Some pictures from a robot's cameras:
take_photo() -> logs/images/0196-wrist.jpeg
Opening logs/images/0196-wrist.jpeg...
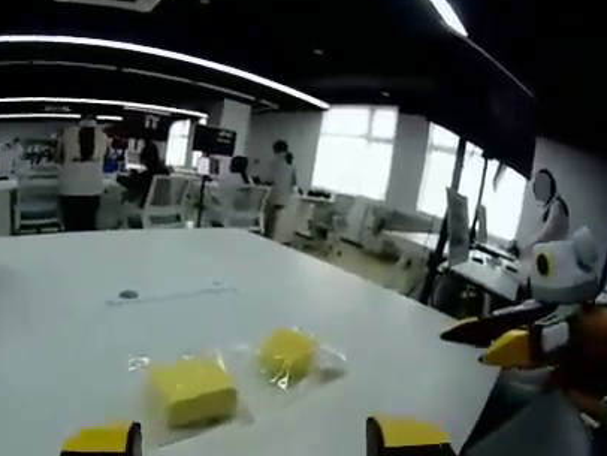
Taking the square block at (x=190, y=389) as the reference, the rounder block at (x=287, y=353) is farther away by 126 mm.
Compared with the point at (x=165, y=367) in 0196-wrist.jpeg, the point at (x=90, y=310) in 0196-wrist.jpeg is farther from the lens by 142 mm.
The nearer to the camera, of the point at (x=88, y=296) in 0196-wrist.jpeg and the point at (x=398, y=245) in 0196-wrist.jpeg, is the point at (x=88, y=296) in 0196-wrist.jpeg.
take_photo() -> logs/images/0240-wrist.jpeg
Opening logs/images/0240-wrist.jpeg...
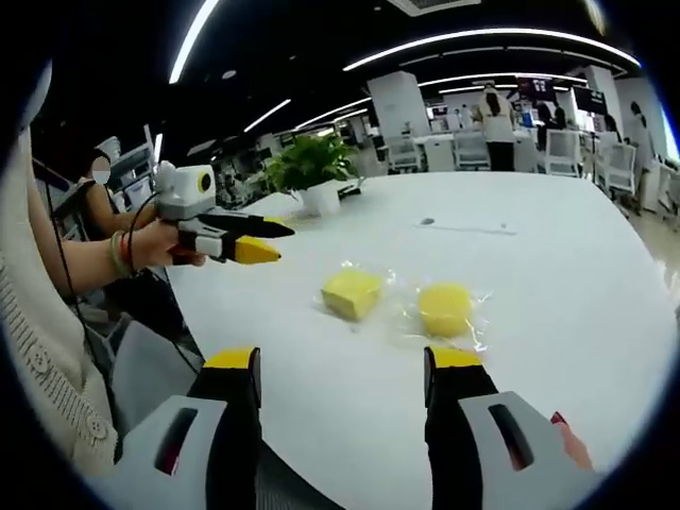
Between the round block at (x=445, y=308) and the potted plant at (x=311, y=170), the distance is 648 mm.
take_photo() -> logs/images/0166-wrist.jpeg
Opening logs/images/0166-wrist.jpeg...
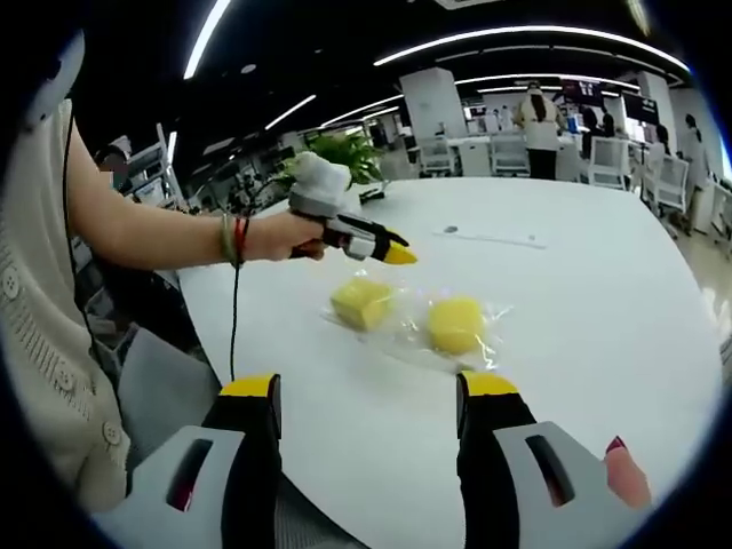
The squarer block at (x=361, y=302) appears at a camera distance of 369 mm.
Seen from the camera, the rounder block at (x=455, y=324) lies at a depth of 280 mm.
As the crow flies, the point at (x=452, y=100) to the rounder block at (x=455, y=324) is 5348 mm.
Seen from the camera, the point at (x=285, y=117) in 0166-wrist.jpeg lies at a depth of 4601 mm.
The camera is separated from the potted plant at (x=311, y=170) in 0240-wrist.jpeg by 747 mm.
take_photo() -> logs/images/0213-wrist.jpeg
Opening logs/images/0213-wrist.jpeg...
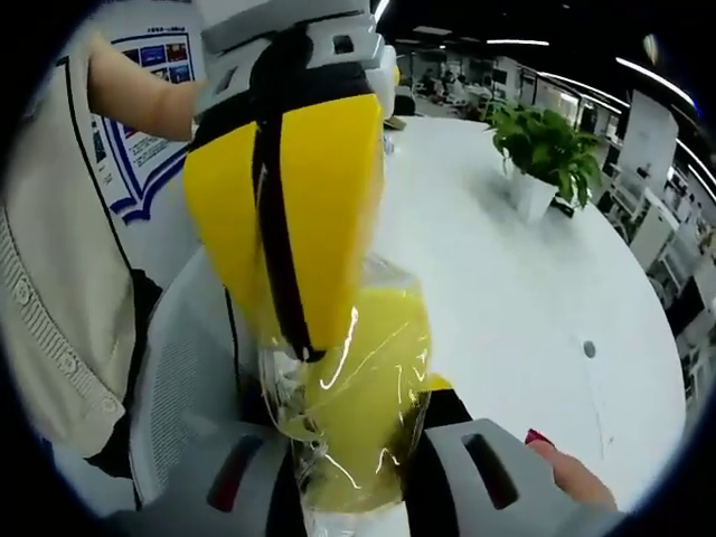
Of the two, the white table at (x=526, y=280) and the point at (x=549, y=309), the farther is the white table at (x=526, y=280).
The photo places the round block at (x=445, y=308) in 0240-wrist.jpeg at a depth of 265 mm.
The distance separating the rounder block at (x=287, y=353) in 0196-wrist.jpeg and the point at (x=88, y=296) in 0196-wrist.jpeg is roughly 406 mm.
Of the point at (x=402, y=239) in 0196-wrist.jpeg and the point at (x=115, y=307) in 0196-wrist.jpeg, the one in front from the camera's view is the point at (x=115, y=307) in 0196-wrist.jpeg.
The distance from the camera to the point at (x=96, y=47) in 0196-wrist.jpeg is 3475 mm.
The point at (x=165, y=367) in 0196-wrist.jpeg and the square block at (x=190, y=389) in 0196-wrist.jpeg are 50 mm apart.
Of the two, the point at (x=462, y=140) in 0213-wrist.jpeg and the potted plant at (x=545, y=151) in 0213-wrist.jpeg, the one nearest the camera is the potted plant at (x=545, y=151) in 0213-wrist.jpeg.
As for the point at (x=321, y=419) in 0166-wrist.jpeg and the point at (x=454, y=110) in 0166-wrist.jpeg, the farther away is the point at (x=454, y=110) in 0166-wrist.jpeg.
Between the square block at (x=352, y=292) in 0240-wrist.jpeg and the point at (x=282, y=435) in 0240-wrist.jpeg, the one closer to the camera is the point at (x=282, y=435) in 0240-wrist.jpeg.
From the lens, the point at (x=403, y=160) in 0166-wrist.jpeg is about 4656 mm away.
